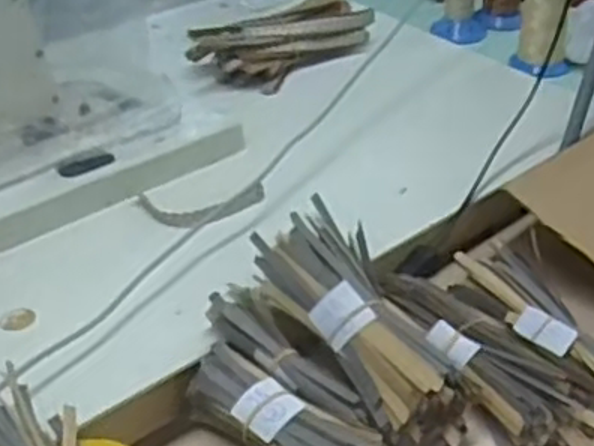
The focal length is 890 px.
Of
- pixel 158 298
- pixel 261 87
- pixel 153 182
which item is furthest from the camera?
pixel 261 87

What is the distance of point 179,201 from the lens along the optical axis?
80.6cm

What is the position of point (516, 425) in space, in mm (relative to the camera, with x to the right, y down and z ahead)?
(147, 136, 577)

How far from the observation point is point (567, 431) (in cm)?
57.2

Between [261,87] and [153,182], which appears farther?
[261,87]

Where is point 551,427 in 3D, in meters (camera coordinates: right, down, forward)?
(0.172, 0.138, 0.577)

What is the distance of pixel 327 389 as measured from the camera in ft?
1.985

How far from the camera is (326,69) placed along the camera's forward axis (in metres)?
1.002

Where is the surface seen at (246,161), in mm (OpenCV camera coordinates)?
(-43, -54, 849)

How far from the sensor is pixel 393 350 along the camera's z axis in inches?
23.36

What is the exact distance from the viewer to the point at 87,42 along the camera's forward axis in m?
0.871

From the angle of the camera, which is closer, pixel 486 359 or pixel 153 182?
pixel 486 359

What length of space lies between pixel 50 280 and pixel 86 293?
2.9 centimetres

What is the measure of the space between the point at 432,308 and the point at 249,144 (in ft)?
0.942

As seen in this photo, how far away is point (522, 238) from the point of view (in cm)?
73.8

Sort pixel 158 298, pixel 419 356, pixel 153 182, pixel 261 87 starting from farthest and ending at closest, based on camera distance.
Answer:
pixel 261 87, pixel 153 182, pixel 158 298, pixel 419 356

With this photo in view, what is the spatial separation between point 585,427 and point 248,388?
232mm

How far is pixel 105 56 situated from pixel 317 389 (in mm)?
413

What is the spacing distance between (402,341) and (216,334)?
5.56 inches

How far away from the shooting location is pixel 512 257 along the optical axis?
28.87 inches

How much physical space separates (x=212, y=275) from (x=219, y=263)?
0.013 meters

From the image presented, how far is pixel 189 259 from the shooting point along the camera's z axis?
706 mm

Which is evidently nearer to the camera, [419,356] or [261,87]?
[419,356]
